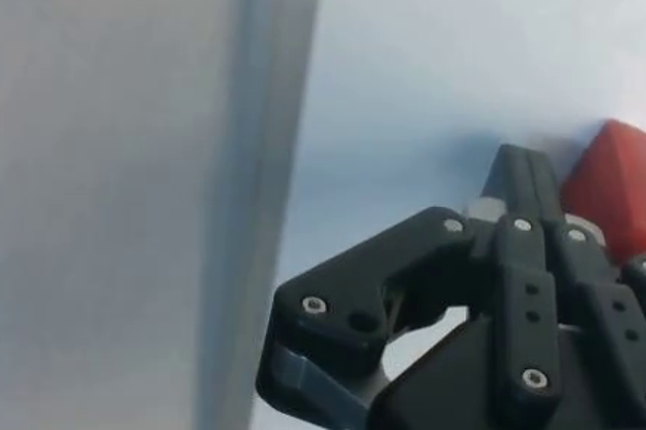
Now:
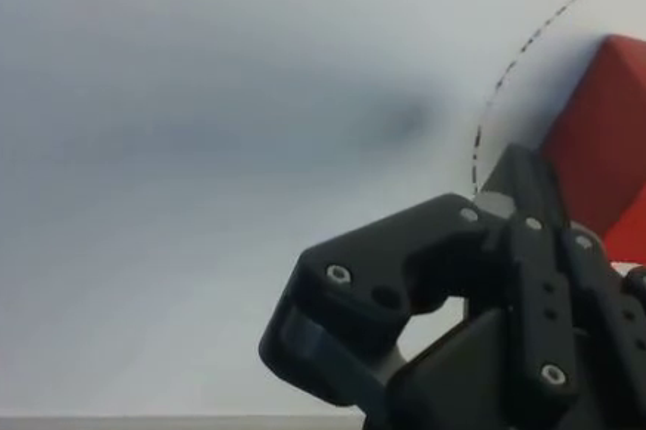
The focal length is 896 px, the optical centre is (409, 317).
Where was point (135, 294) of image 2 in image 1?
hidden
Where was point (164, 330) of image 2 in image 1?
hidden
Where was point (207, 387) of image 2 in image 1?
out of view
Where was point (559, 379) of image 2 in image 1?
moved
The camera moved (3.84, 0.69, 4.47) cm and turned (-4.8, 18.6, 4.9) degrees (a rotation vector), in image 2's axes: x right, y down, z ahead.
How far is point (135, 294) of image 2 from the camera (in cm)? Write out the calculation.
Match in image 1: hidden, so can't triangulate
Estimated depth ≈ 32.9 cm
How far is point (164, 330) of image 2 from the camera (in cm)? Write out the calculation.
Match in image 1: hidden, so can't triangulate
Estimated depth ≈ 34.9 cm
